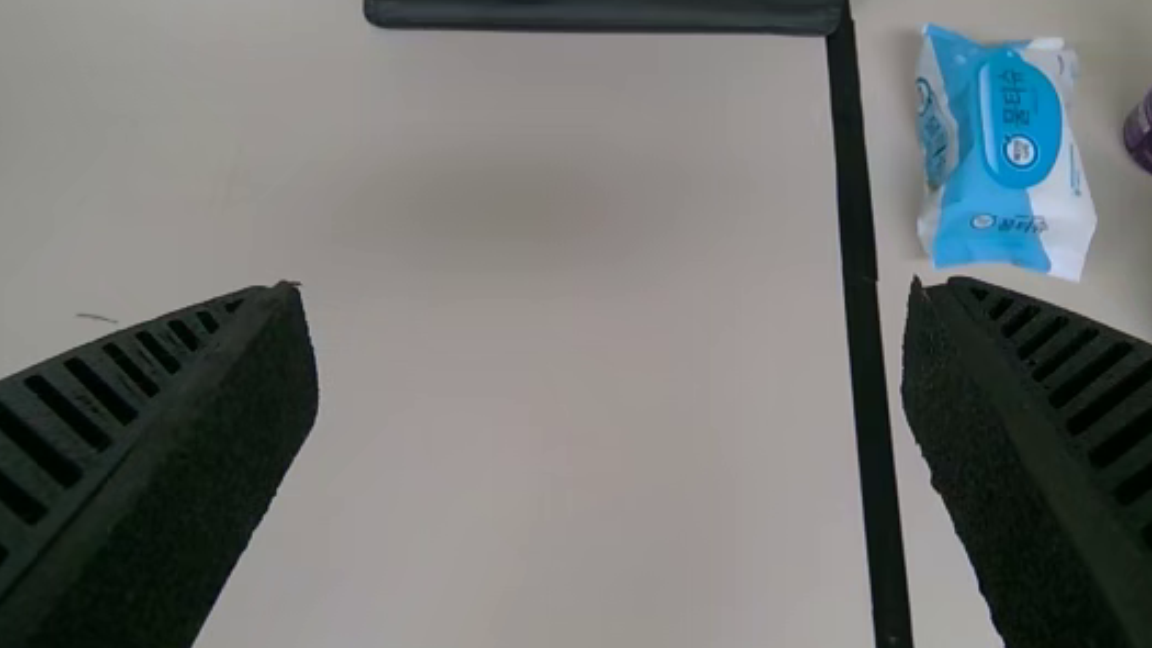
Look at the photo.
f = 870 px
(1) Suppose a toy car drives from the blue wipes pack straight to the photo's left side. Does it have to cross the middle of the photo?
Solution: yes
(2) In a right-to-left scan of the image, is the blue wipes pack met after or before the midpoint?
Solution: before
